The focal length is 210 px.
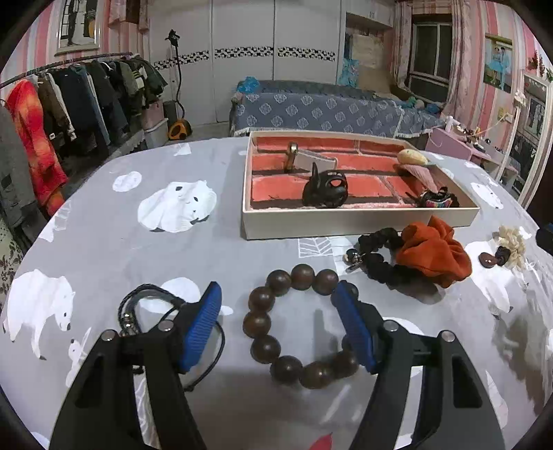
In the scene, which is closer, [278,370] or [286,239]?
[278,370]

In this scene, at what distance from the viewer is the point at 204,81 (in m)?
2.540

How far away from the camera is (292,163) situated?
11.69 inches

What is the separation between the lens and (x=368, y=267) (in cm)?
17.0

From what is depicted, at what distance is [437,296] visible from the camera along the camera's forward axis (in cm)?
14.9

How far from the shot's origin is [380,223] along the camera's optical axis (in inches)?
7.88

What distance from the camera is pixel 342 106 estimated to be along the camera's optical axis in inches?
50.34

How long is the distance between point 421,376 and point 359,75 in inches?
150.56

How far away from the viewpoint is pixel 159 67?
86.47 inches

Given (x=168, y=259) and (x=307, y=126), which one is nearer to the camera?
(x=168, y=259)

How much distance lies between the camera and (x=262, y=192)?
0.264 m

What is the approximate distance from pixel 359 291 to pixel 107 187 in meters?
0.397

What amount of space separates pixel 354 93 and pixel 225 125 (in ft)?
6.563

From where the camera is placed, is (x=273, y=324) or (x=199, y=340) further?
(x=273, y=324)

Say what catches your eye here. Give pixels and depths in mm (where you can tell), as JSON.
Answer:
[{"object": "tray", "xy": [346, 222], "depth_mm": 197}, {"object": "black braided cord", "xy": [138, 301]}, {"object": "dark wooden bead bracelet", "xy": [256, 324]}, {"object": "black beaded band", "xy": [380, 267]}, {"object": "orange scrunchie", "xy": [432, 256], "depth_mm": 130}]

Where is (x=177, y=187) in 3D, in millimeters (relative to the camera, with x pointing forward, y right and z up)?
(269, -137, 55)

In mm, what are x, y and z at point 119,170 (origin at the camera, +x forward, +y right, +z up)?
(319, -303, 109)

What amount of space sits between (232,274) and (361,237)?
12.3 centimetres
